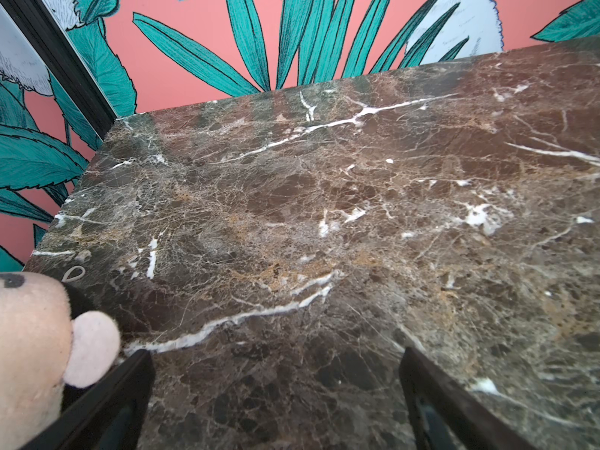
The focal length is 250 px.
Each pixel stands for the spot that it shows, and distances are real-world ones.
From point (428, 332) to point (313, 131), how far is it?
0.22 m

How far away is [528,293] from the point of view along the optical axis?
0.17 metres

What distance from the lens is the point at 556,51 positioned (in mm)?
340

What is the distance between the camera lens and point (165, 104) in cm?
38.2

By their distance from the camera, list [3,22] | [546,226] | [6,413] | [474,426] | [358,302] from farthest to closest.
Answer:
[3,22] → [546,226] → [358,302] → [6,413] → [474,426]

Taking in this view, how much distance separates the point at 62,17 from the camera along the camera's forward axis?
0.29 m

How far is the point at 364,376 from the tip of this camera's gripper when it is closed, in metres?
0.08

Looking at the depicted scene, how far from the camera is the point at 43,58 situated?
29.2 cm

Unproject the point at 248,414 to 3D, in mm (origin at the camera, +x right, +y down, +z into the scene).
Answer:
(-30, 100, 143)

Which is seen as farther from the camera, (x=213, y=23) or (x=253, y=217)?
(x=213, y=23)

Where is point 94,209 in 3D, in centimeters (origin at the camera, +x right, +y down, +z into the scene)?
(-21.9, -1.5, 24.5)

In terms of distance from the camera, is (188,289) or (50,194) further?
(50,194)

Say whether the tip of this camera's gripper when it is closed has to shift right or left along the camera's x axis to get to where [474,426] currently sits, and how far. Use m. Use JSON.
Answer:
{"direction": "right", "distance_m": 0.053}

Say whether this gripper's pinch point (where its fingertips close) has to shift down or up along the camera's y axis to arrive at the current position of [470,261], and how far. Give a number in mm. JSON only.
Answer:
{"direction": "up", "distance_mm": 25}

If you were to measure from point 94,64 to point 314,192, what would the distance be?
37.6 centimetres

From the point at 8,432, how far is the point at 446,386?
0.17 m

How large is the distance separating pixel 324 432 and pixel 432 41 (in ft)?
1.49

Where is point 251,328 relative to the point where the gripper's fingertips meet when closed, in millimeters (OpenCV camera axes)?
(-22, 17, 75)

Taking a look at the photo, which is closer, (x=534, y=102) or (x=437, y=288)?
(x=437, y=288)

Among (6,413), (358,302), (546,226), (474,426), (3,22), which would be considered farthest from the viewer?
(3,22)

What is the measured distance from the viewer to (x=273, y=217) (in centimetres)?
22.3

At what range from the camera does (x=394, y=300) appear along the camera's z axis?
0.579ft

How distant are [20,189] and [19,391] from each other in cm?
27.8

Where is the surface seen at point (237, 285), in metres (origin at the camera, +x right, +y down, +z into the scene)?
(-0.048, 0.042, 0.188)

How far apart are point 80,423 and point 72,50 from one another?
453 mm

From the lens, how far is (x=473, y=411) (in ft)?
0.23

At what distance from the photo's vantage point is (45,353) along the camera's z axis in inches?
4.16
